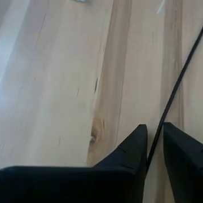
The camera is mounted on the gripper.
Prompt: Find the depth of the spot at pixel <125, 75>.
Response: 4.8 inches

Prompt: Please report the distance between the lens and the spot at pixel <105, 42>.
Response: 5.3 inches

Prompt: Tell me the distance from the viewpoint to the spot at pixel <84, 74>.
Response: 5.2 inches

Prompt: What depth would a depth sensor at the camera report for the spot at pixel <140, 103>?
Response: 4.4 inches

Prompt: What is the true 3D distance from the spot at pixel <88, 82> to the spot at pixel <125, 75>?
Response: 1.0 inches

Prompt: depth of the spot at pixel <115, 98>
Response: 4.7 inches

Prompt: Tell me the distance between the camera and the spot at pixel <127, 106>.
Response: 4.5 inches

